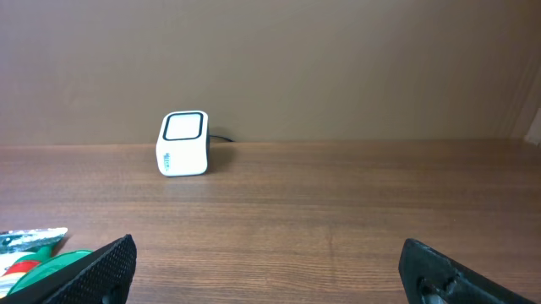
Prompt: Find the depth of the surface at (x=529, y=89). A rough figure will do.
Response: 56cm.

Prompt: Relative to the camera, is the surface at (x=520, y=266) nearer than the surface at (x=92, y=78)? Reply YES or NO.
Response: YES.

Prompt: Work out how far the surface at (x=351, y=148) is from the surface at (x=529, y=89). A rough figure will do.
Response: 38cm.

Prompt: i need the depth for the surface at (x=217, y=174)
A rough figure will do.
Response: 51cm.

Prompt: Under 100cm from the camera, the surface at (x=130, y=34)? Reply YES or NO.
Response: YES.

Prompt: Give me the depth of the surface at (x=449, y=216). A rough figure will do.
Response: 38cm.

